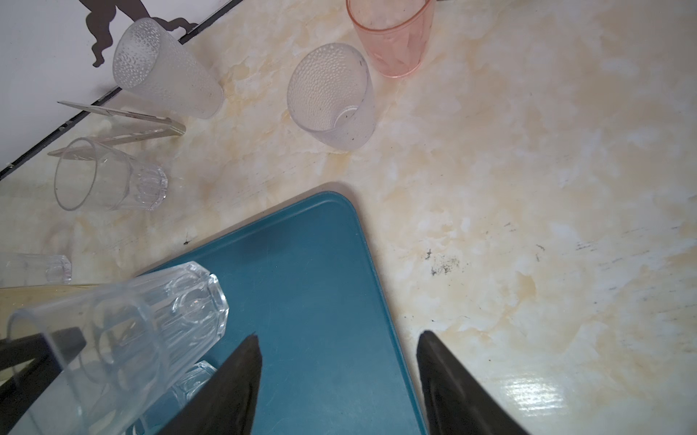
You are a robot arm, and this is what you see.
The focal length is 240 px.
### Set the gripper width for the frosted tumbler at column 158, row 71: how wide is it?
0.070 meters

